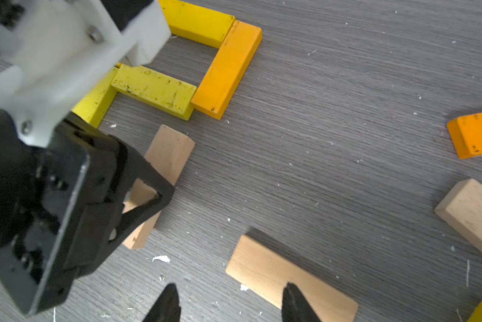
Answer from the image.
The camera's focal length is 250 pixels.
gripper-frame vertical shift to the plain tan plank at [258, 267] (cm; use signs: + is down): 6.2
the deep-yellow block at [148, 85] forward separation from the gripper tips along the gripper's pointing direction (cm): 18.4
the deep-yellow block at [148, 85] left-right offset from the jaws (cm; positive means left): 9.0
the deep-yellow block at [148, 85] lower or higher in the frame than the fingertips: higher
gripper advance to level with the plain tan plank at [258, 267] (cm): 6.4
